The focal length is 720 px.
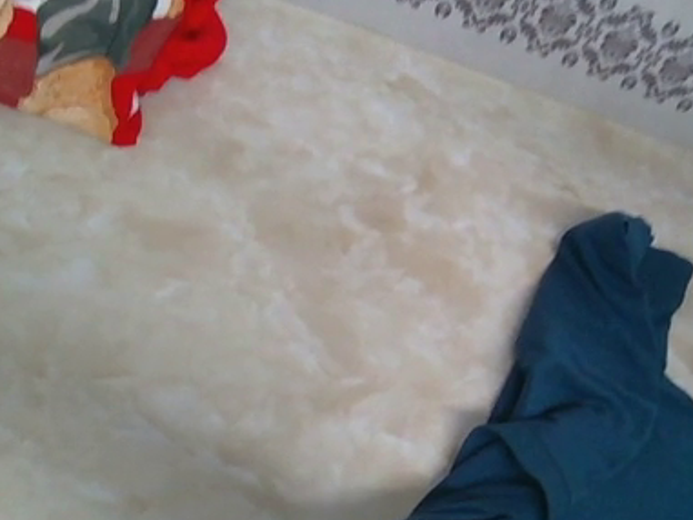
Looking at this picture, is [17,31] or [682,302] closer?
[17,31]

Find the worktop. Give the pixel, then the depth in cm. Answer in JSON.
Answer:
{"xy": [88, 326], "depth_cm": 38.7}

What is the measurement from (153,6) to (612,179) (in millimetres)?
387

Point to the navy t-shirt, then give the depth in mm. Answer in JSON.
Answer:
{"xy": [653, 490], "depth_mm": 430}

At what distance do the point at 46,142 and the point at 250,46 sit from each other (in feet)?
0.59

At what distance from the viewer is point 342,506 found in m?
0.37

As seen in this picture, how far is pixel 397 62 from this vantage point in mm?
609

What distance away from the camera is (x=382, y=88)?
1.914 ft

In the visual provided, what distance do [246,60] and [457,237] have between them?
8.12 inches

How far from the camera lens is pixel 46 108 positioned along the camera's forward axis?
1.464ft

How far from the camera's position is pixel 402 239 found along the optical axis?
494 mm

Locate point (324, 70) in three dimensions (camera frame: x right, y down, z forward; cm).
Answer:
(-1.6, -14.8, 57.3)

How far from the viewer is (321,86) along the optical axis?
56.0 centimetres

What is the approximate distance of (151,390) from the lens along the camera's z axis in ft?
1.24

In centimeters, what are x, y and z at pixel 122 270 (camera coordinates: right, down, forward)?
(-12.7, 0.6, 41.4)

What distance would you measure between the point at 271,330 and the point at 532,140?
12.08 inches

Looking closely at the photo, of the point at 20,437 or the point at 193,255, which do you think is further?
the point at 193,255

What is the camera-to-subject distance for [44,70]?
0.45 metres

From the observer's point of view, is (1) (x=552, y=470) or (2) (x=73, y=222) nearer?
(1) (x=552, y=470)
